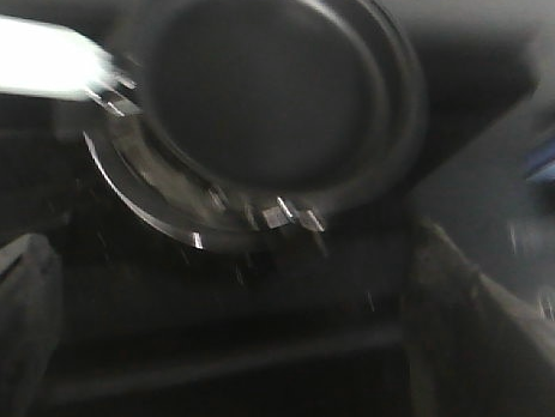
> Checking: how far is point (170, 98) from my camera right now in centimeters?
~30.2 centimeters
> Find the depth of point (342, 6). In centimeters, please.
~35.1 centimeters
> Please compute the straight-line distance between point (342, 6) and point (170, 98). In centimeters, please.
~12.6 centimeters
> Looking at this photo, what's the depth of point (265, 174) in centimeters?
~30.4 centimeters
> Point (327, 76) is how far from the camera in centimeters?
~34.0 centimeters
